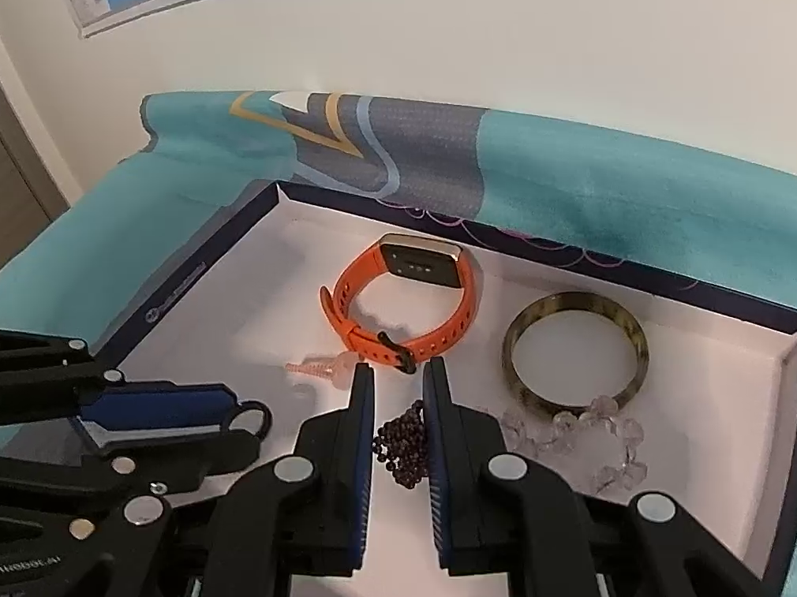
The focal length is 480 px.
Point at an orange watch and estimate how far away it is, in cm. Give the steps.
Pixel: (433, 262)
Opposite edges: (348, 348), (465, 251)
Span in the image = sqrt((465 - 348)^2 + (348 - 251)^2) = 152 px
True span: about 6.7 cm
Distance from the camera = focal length * true span / span in the image = 480 * 6.7 / 152 = 21.2 cm
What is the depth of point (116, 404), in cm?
14.9
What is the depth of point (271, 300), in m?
0.26
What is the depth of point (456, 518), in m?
0.07
